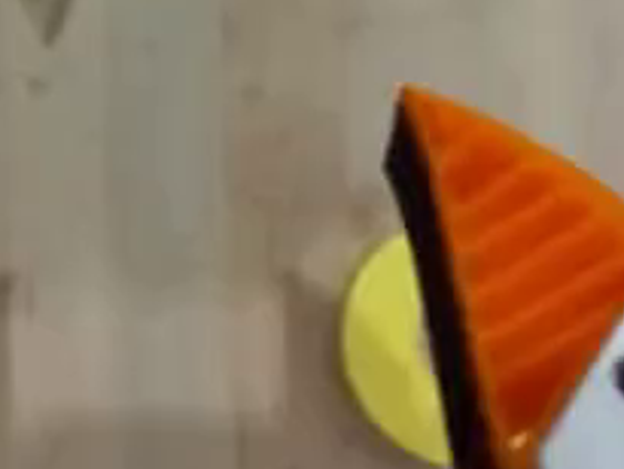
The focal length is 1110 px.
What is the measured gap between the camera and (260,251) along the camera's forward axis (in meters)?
0.43

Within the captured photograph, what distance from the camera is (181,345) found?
41.8 cm

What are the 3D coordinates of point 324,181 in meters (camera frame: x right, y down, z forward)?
(0.004, -0.021, 0.434)

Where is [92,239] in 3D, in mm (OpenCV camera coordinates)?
(-82, 2, 416)

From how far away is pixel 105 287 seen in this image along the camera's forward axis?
415 millimetres

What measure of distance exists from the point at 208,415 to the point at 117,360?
1.52 inches

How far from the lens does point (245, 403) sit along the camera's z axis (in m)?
0.42

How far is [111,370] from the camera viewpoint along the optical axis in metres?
0.41

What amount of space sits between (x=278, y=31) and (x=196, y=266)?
98 millimetres

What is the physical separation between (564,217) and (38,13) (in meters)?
0.30

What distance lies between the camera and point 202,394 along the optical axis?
41.7cm

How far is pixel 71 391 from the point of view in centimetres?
40.9

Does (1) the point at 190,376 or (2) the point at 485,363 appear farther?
(1) the point at 190,376

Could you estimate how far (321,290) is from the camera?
42.9 centimetres

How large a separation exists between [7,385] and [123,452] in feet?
0.16

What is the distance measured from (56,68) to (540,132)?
0.19 m

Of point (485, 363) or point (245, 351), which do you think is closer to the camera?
point (485, 363)

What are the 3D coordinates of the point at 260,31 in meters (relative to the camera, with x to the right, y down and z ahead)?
(-0.020, -0.079, 0.435)

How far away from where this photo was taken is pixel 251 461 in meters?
0.42

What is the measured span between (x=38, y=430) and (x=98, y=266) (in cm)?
6.3
